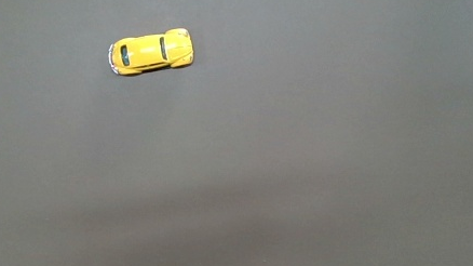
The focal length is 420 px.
Determine whether the yellow beetle car is wider than 3 cm. (Y/N)
=> Y
Estimate how far from the lens the yellow beetle car is. [centimetres]
=> 52.7 cm
What is the length of the yellow beetle car at its widest or tallest, whichever is longer (centimetres)?
=> 10.9 cm
